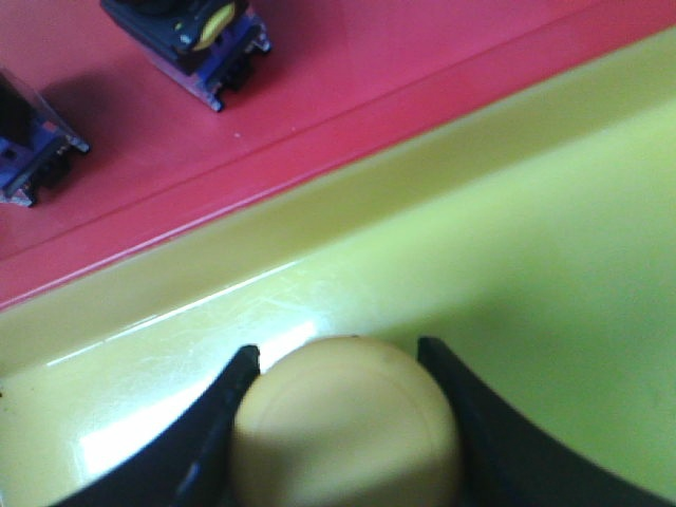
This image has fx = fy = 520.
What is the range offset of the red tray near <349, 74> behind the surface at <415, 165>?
Around 3.1 cm
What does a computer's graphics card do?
It produces the images that are shown on the screen.
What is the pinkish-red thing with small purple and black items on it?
It looks like a tray or bin.
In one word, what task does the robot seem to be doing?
Pick-and-place
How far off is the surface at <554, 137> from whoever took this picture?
Around 16.0 cm
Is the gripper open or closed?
The gripper is closed around a rounded, pale yellow object.
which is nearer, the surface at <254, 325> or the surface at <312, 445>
The surface at <312, 445>
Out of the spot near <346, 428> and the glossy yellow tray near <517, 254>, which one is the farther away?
The glossy yellow tray
